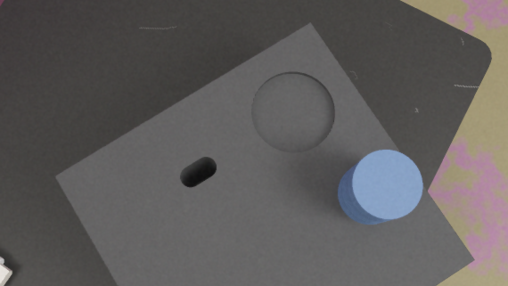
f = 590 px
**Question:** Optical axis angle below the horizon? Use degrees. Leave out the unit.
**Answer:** 79

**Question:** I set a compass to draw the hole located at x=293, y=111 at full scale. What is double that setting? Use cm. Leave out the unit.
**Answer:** 4.4

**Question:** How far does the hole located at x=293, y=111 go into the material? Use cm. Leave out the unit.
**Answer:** 0.4

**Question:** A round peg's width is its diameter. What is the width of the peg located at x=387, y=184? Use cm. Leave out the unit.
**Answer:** 3.1

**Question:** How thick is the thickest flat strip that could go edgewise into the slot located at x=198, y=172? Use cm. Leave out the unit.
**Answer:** 1.1

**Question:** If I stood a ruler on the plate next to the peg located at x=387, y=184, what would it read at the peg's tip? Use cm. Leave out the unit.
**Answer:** 3.9

